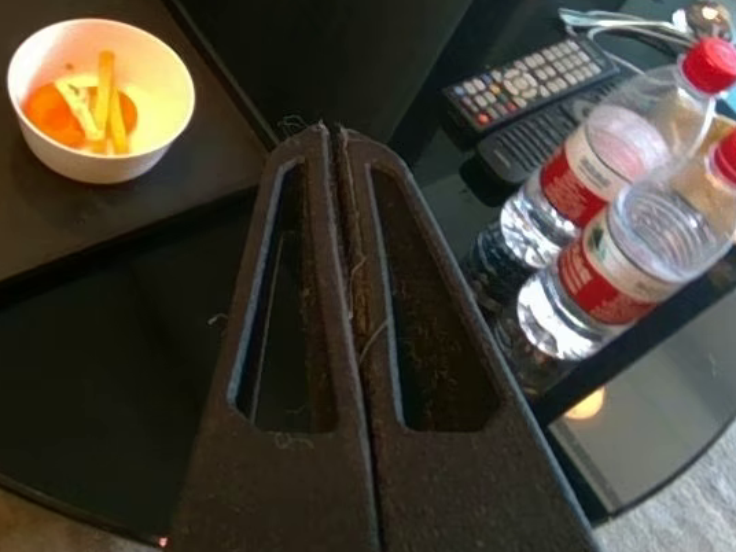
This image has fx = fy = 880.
**I'm wondering whether the white dish seen at x=56, y=52 is less wide than 5 centimeters. Answer yes or no.**
no

**Looking at this photo, what's the depth of the white dish seen at x=56, y=52, in centimetres?**
60.0

